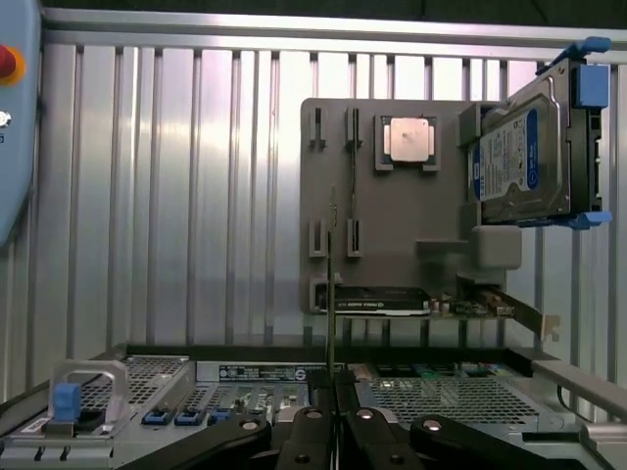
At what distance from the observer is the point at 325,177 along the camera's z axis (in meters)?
0.387

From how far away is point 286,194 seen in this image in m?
0.391

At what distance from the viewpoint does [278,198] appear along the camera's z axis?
1.284ft

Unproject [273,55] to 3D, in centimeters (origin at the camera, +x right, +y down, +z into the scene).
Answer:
(-4.1, -19.2, 40.0)

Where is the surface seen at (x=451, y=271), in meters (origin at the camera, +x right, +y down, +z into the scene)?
(0.140, 0.033, 0.389)

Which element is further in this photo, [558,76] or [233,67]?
[233,67]

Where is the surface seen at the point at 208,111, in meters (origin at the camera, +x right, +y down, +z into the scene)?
(-0.107, -0.131, 0.392)

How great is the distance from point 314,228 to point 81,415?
23.7 cm

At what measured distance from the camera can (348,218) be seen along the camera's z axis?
383mm

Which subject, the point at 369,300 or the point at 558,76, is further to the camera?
the point at 369,300

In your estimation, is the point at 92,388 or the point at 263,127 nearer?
the point at 92,388

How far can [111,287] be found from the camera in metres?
0.386

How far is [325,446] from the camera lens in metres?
0.090

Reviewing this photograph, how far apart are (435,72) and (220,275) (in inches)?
11.99

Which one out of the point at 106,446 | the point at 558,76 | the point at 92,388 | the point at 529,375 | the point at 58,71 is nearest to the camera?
the point at 106,446

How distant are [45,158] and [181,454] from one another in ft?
1.330

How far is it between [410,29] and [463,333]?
0.321 metres

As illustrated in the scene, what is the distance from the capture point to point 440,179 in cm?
38.9

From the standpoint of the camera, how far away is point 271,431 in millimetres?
103

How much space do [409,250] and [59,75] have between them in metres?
0.396

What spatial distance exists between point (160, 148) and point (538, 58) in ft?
1.331

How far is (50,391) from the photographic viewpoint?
0.240 m

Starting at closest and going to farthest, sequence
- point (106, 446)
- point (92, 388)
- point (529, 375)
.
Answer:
point (106, 446) → point (92, 388) → point (529, 375)
